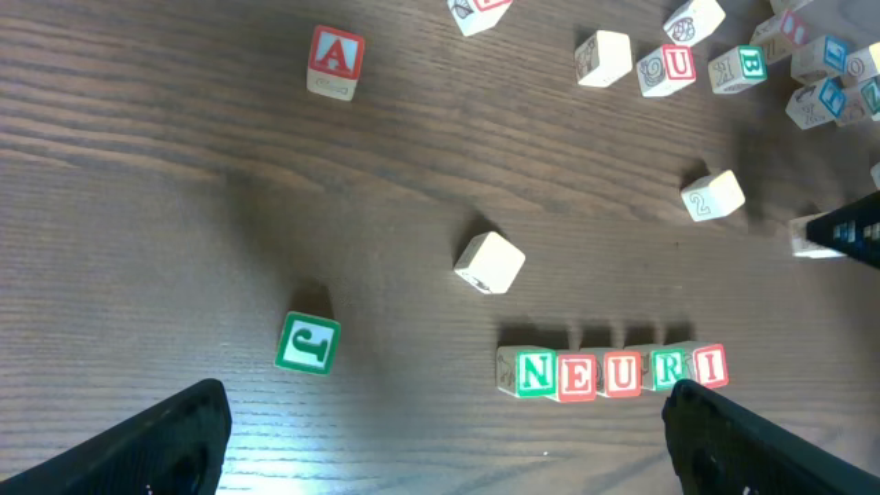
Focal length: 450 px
Query: What does the pale-sided cube at x=602, y=55 measure across in inches?
Result: around 1.7 inches
Query: Please check if the green cube at x=310, y=336's width goes beyond 2 inches. Write 1 for yes and 0 for no.
Result: 0
Query: Depth to the pale-sided cube at x=602, y=55, please. In inches, please.
Result: around 13.1 inches
